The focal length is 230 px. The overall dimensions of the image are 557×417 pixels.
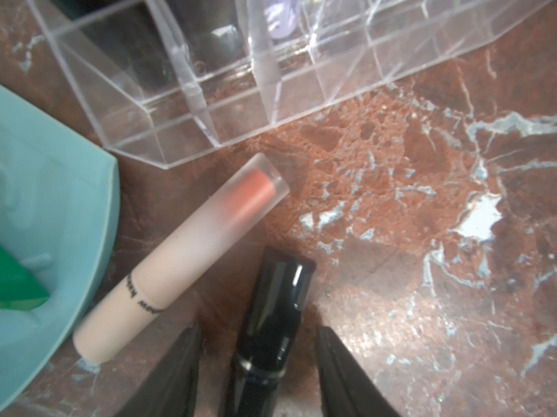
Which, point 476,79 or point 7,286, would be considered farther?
point 476,79

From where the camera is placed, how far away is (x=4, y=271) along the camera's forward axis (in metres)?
0.08

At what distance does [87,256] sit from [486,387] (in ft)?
0.56

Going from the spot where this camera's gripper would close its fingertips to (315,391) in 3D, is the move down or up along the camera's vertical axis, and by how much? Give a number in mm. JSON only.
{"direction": "down", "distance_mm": 22}

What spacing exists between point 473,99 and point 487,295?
0.251 ft

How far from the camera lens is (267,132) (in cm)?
9.8

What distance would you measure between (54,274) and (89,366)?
40 mm

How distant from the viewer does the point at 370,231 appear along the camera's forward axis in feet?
0.33

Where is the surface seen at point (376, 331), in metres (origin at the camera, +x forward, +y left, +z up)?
(0.102, -0.040, -0.048)

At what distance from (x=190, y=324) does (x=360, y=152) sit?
98 millimetres

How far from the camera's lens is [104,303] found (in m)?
0.08

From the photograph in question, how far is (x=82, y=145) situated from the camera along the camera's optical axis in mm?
88

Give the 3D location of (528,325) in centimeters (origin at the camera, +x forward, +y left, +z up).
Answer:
(10.7, -10.2, -4.5)

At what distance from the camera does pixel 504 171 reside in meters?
0.11

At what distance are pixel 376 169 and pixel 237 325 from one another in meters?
0.08

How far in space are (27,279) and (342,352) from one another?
12.2 cm

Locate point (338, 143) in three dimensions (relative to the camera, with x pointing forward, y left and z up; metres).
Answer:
(0.100, -0.025, 0.025)

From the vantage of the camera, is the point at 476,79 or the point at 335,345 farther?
the point at 476,79

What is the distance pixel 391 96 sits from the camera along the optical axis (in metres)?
0.10

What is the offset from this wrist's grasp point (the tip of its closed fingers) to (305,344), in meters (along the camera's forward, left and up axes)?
(0.005, -0.020, -0.004)

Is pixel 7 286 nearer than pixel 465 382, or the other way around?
pixel 7 286

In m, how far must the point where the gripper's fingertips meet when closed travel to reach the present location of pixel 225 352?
0.01

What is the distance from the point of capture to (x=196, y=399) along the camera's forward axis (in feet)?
0.32

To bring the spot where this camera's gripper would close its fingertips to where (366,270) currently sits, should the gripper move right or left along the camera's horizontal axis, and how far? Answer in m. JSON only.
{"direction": "right", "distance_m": 0.045}

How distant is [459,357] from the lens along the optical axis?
10.5cm
